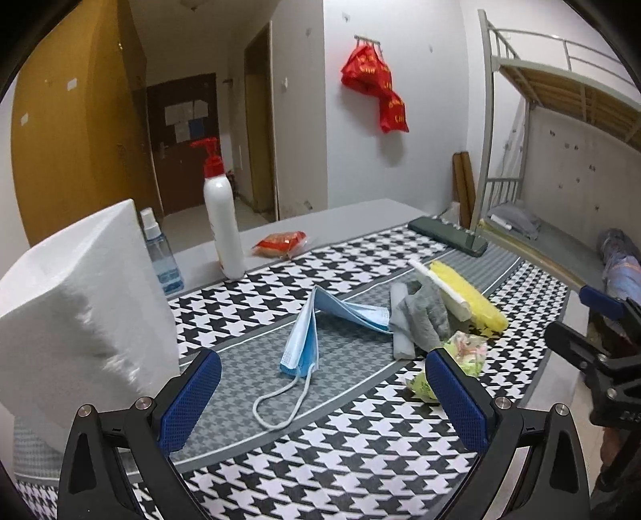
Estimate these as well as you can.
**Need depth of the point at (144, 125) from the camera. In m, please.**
2.081 m

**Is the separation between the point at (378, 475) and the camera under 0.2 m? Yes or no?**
yes

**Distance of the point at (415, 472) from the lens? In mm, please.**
131 mm

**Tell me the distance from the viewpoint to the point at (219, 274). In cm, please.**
35.7 cm

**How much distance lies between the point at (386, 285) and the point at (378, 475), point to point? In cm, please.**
23.8 cm

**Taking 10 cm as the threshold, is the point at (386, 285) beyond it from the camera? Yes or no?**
yes

